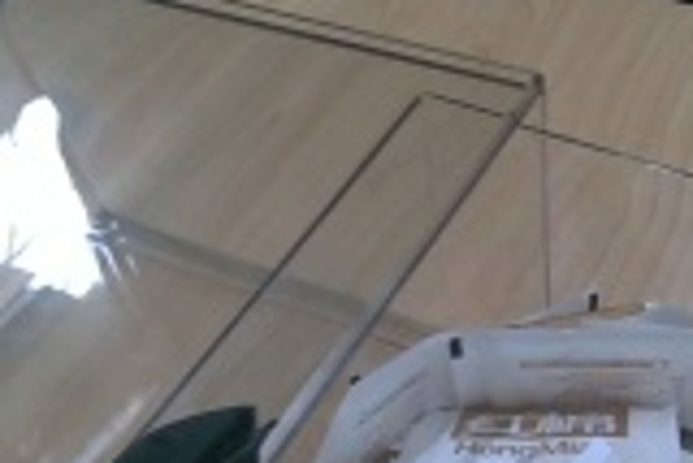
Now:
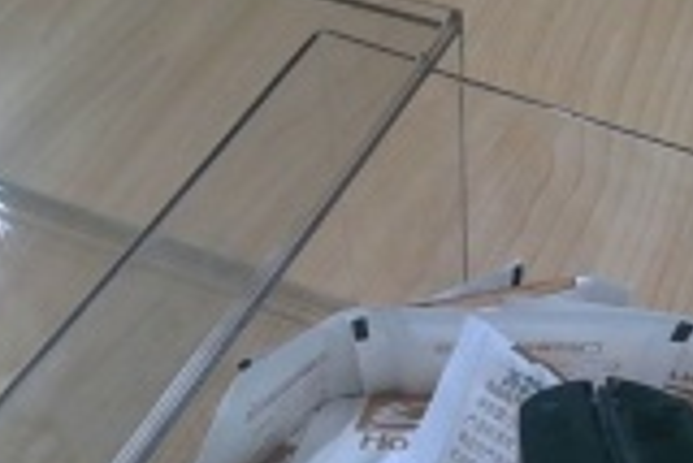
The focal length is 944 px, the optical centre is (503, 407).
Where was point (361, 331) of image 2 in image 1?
[456, 349]
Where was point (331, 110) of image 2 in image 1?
[432, 162]
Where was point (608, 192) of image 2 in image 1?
[672, 228]
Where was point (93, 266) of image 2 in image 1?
[219, 298]
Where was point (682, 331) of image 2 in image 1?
out of view
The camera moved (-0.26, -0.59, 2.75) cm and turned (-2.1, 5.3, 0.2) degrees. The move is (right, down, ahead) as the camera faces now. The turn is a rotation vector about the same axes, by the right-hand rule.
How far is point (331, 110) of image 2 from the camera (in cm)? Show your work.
Same point in image 1: (432, 162)
Lens distortion: small
Corrected for the turn = (432, 162) rotated by (2.1, -5.3, -0.2) degrees = (341, 122)
Shift in y = 122 - 110 = 12 px
Pixels from centre = 122 - 407 = -285 px
Depth = (focal length * move down - pixels from centre * move ahead) / shift = (944 * (-0.59) - (-285) * 2.75) / 12 = (-556.96 - (-783.75)) / 12 = 226.79 / 12 = 18.9 cm
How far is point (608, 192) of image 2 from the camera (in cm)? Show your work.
Same point in image 1: (672, 228)
Lens distortion: small
Corrected for the turn = (672, 228) rotated by (2.1, -5.3, -0.2) degrees = (583, 194)
Shift in x = 583 - 608 = -25 px
Pixels from centre = 583 - 503 = 80 px
Depth = (focal length * move right - pixels from centre * move ahead) / shift = (944 * (-0.26) - 80 * 2.75) / (-25) = (-245.44 - 220) / (-25) = -465.44 / (-25) = 18.6 cm
